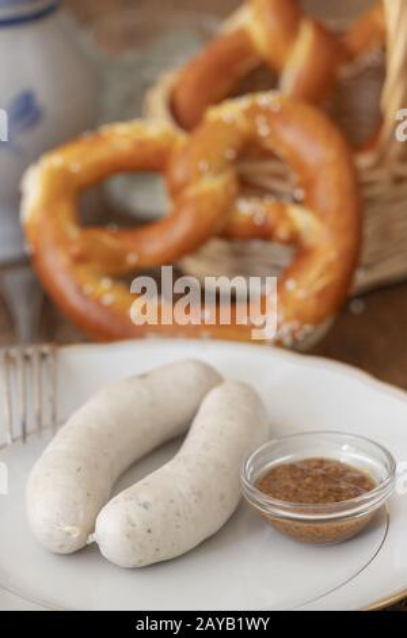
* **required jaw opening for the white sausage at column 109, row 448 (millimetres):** 29
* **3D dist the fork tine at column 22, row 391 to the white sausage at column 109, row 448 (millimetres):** 86
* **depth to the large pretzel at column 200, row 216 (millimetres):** 861
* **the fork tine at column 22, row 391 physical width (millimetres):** 4
